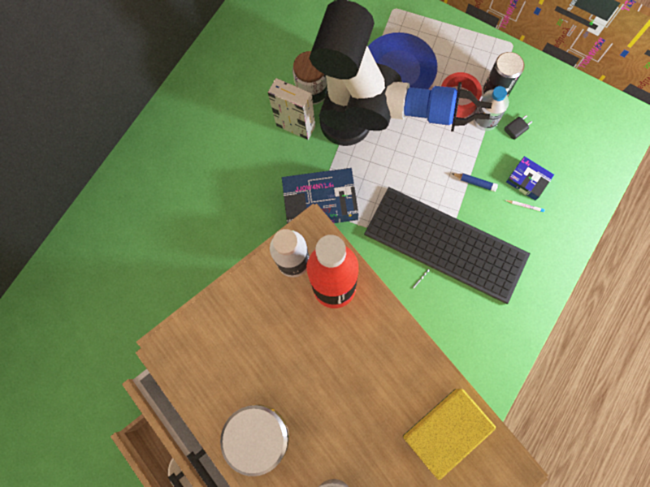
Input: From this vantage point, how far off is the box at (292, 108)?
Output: 1.23 m.
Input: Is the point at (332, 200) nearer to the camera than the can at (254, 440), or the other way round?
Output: The can at (254, 440).
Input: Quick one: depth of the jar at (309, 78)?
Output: 1.27 m.
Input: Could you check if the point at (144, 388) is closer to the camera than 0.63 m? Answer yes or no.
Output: No.
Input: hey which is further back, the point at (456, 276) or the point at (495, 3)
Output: The point at (495, 3).
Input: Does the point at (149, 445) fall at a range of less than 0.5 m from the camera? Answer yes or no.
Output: No.
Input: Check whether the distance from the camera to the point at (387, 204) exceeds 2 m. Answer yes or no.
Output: No.
